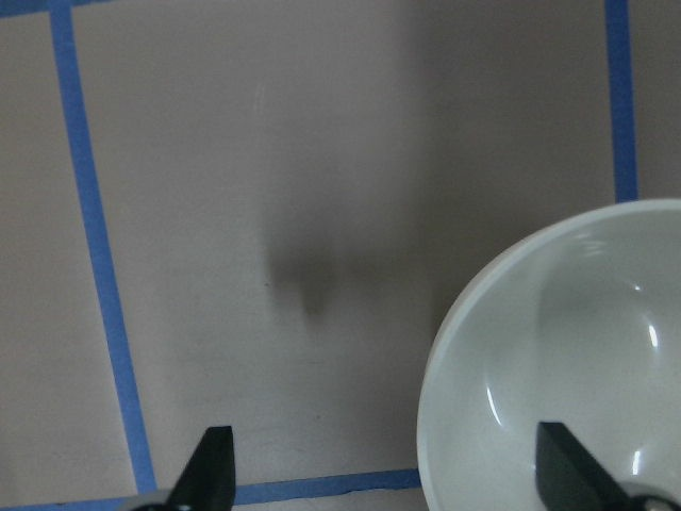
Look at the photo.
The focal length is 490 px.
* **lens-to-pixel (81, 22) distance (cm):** 21.0
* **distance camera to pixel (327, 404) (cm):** 23.0
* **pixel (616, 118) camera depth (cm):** 20.9
